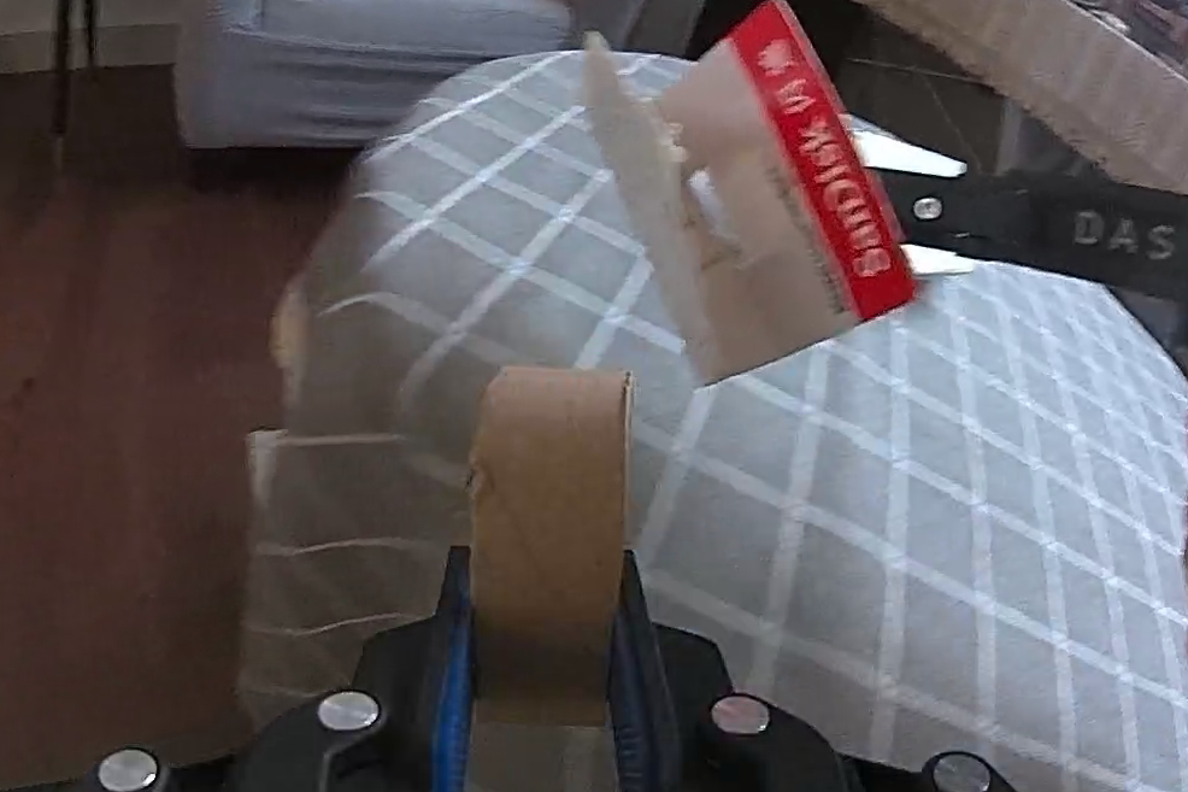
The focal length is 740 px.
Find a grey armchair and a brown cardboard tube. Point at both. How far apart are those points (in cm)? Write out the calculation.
Grey armchair: at (301, 45), depth ≈ 90.8 cm
Brown cardboard tube: at (548, 452), depth ≈ 10.7 cm
Gap in the image plane ≈ 57.9 cm
Depth gap = 90.8 - 10.7 = 80.1 cm
Straight-line distance = √(gap in the image plane² + depth gap²) = √(57.9² + 80.1²) = 98.8 cm
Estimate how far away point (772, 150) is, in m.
0.139
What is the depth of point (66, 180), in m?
1.017
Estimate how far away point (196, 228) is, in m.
1.011
